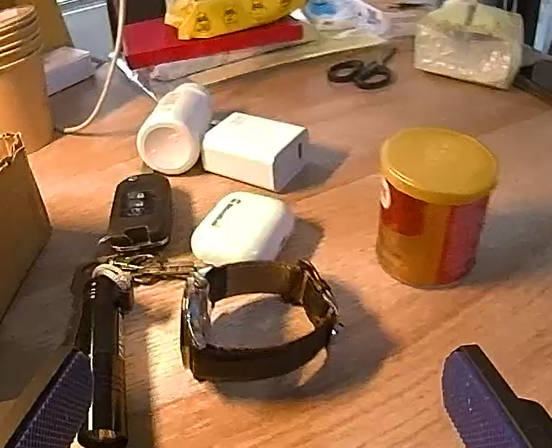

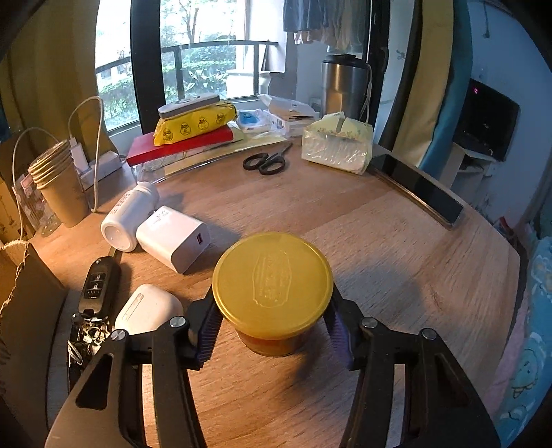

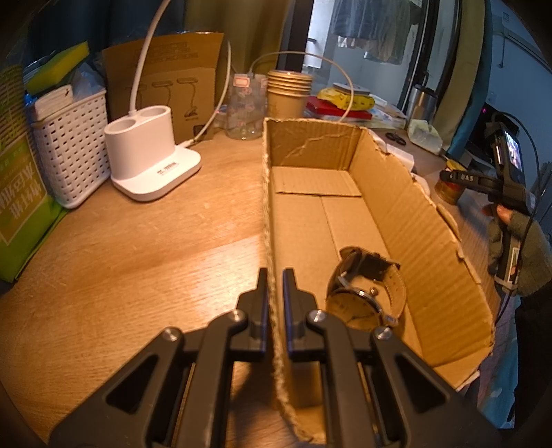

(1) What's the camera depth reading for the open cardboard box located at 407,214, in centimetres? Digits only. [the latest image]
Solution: 15.7
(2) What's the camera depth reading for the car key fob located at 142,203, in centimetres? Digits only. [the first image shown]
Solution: 27.3
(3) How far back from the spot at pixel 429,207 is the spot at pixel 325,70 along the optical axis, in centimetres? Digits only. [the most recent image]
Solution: 166.7
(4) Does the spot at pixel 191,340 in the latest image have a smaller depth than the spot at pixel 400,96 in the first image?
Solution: Yes.
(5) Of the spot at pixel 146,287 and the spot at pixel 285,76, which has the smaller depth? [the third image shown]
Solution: spot at pixel 146,287
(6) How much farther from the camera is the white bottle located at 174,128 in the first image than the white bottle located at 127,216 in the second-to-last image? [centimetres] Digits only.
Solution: 13.6
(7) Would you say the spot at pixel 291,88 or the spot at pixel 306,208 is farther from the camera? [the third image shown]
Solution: spot at pixel 291,88
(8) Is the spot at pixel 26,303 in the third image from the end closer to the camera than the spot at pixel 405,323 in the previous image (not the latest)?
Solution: No.
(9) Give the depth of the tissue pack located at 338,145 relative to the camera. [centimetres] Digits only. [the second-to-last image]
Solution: 26.2
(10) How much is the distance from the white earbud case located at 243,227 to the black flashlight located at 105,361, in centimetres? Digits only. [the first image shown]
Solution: 9.7
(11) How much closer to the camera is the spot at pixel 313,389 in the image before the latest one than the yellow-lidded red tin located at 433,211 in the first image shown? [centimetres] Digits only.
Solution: 10.3
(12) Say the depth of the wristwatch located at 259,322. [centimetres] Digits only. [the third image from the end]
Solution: 22.5
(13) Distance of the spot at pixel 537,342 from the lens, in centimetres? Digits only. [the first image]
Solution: 20.2
